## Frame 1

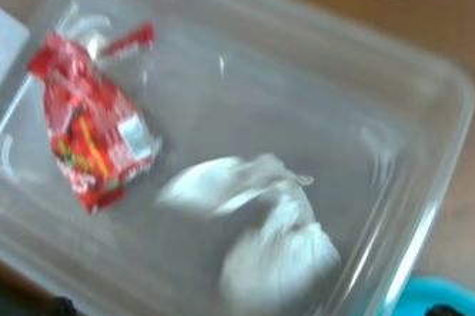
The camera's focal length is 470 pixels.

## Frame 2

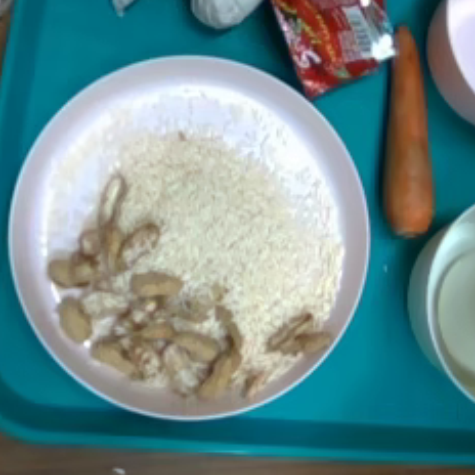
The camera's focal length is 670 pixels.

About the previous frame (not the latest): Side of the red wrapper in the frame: left.
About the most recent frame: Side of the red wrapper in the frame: right.
